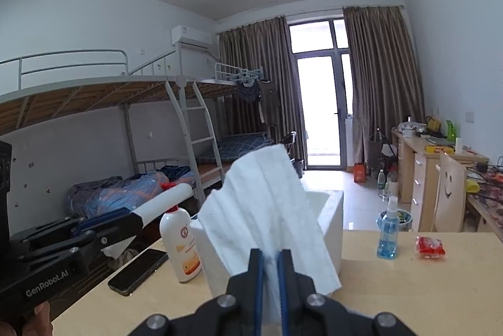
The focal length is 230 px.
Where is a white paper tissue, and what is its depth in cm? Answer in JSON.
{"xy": [266, 210], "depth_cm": 14.1}
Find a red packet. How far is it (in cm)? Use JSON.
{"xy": [430, 247], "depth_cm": 38.3}
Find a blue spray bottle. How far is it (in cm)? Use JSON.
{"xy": [388, 229], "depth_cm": 40.9}
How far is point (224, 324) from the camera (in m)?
0.071
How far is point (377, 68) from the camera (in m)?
2.847
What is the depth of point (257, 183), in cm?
15.5
